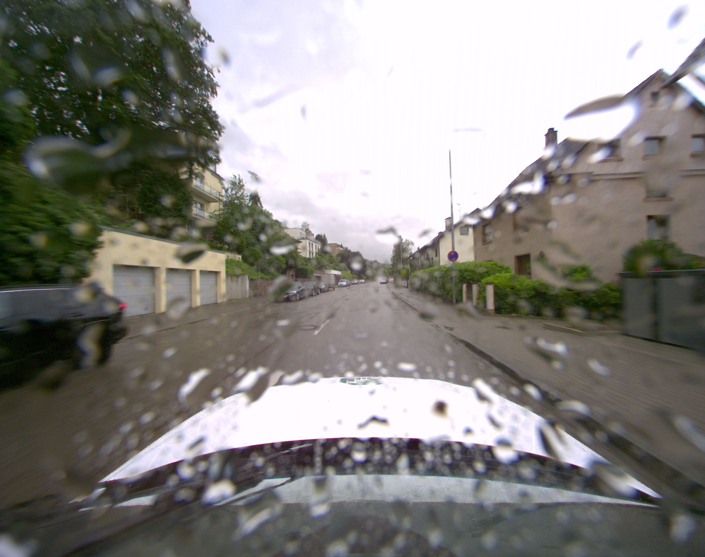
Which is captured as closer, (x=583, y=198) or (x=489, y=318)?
(x=489, y=318)

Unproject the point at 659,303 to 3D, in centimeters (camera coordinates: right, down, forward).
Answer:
(575, 50, 503)

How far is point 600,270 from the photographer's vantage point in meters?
13.1

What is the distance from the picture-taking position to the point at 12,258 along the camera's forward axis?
23.8 ft

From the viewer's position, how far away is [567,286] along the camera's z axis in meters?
11.0

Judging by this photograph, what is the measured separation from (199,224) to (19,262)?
2746cm

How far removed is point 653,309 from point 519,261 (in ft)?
41.0

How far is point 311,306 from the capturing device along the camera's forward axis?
15297 millimetres

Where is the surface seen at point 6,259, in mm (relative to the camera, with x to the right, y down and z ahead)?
(-9479, -461, 7125)

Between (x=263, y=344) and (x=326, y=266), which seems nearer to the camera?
(x=263, y=344)

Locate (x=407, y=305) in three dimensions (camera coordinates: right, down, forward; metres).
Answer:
(2.70, 1.52, 14.14)

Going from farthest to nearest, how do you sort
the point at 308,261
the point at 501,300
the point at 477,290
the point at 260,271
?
1. the point at 308,261
2. the point at 260,271
3. the point at 477,290
4. the point at 501,300

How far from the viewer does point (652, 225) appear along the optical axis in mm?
13211

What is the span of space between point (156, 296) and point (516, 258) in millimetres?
20724

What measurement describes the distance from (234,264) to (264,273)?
3.42 m

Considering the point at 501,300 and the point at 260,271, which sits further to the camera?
the point at 260,271

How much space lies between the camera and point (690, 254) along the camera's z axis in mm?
10294

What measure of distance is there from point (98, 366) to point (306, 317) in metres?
6.15

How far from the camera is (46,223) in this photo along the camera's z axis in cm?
774

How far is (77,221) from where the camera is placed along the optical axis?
865cm

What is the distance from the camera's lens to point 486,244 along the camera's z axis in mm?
21068

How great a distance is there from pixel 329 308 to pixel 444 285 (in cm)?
733

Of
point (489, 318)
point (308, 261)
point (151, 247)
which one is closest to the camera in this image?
point (489, 318)
